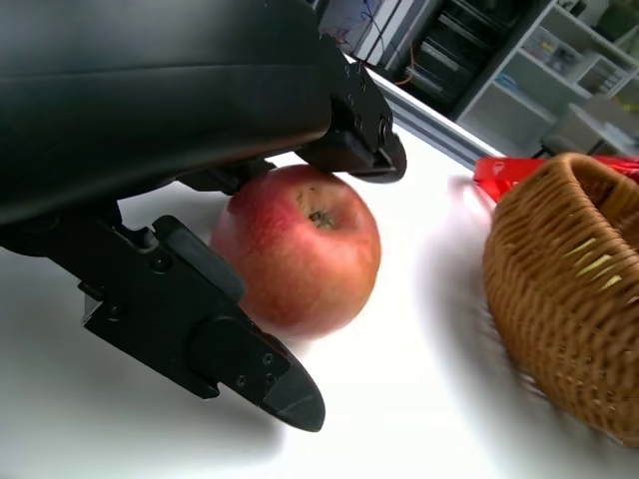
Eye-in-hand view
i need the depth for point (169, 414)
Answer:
0.129 m
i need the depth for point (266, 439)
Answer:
0.139 m
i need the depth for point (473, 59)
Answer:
3.389 m
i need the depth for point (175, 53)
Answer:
0.060 m
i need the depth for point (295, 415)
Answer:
0.113 m
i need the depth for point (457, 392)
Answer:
0.200 m
